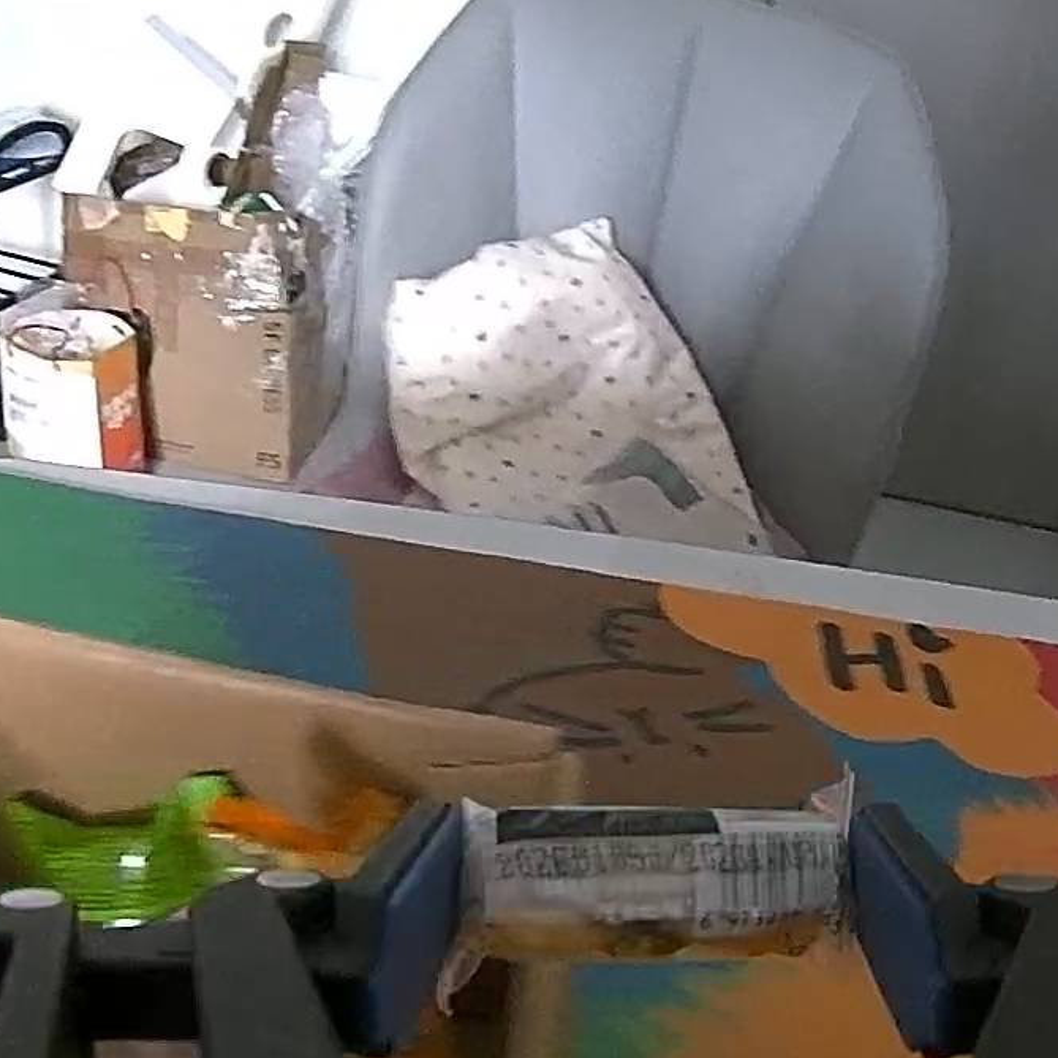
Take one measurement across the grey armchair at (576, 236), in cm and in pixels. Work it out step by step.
True size ≈ 45.9 cm
Edges: (363, 192), (937, 312)
Size in the image = √((937 − 363)² + (312 − 192)²) = 586 px
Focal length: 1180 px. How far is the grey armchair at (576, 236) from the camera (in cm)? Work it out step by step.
Distance = focal length × true size / size in the image = 1180 × 45.9 / 586 = 92.4 cm
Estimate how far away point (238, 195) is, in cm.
159.5
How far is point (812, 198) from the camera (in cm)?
93.3
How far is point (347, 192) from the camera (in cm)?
164.3
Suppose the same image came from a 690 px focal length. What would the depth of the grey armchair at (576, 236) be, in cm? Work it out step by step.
Distance = focal length × true size / size in the image = 690 × 45.9 / 586 = 54.0 cm
